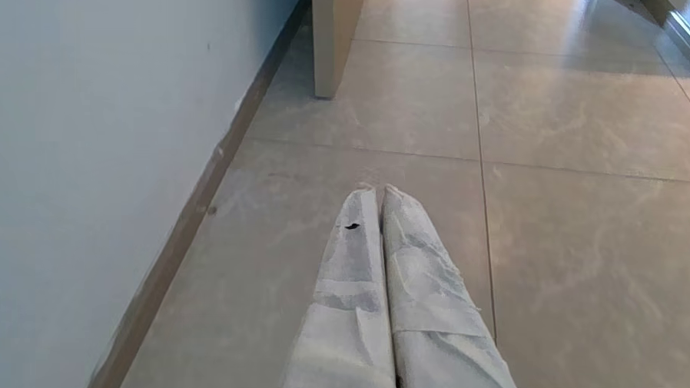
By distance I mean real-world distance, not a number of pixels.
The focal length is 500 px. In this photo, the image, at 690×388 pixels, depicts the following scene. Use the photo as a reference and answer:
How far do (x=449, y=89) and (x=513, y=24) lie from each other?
0.55 metres

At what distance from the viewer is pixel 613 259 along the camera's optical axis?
100.2cm

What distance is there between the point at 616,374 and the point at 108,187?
0.84 m

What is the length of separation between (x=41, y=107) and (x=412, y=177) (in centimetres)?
79.5

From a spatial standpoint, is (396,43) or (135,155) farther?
(396,43)

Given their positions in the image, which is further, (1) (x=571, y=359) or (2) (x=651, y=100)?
(2) (x=651, y=100)

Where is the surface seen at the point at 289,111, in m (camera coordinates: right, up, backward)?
(-0.154, 0.221, -1.380)

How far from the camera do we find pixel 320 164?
1.21 m

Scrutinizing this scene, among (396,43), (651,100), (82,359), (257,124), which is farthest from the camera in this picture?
(396,43)

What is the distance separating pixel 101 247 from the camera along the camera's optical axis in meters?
0.70

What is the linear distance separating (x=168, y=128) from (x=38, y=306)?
40.2cm

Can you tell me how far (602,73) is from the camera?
1587 millimetres

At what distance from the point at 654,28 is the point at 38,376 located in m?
2.10

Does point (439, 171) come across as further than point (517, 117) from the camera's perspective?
No

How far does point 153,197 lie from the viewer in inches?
33.46

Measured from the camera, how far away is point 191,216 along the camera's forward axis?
3.257ft

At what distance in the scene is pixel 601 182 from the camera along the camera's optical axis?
1.18 m

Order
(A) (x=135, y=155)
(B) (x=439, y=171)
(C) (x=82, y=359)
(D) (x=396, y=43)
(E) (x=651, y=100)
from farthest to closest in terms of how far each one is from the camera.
(D) (x=396, y=43) → (E) (x=651, y=100) → (B) (x=439, y=171) → (A) (x=135, y=155) → (C) (x=82, y=359)

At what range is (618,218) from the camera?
3.585ft

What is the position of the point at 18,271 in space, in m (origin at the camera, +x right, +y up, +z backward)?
(-0.366, -0.087, -0.544)

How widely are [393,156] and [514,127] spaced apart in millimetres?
354

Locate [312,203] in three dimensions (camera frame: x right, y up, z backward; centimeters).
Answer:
(-7.4, -2.4, -110.0)

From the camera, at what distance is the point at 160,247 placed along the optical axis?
0.90 metres
